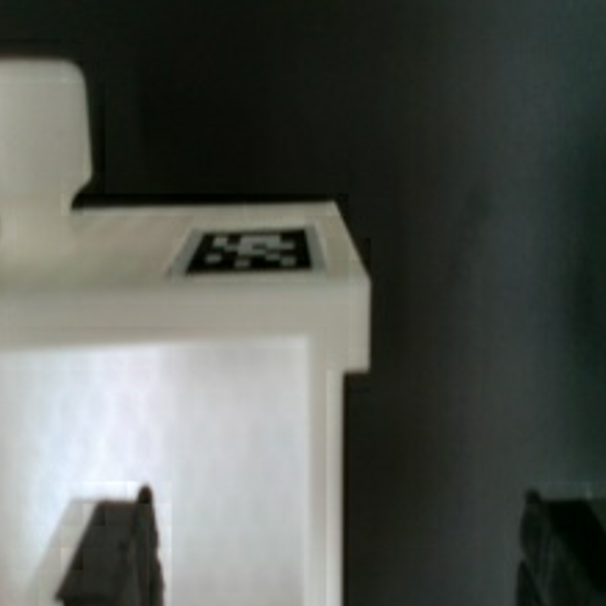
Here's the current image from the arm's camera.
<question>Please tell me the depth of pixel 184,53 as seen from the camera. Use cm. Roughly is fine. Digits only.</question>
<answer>10</answer>
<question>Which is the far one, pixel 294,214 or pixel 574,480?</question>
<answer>pixel 574,480</answer>
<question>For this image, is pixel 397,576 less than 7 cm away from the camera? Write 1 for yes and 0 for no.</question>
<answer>0</answer>
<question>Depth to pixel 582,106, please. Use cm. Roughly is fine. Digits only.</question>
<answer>10</answer>
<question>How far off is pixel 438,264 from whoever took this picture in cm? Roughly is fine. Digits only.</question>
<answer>11</answer>
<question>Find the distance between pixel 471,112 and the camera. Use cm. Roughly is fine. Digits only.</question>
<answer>10</answer>
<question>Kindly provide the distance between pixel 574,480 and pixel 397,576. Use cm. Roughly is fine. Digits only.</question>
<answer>5</answer>
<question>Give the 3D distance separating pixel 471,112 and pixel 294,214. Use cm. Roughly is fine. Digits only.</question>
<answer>4</answer>
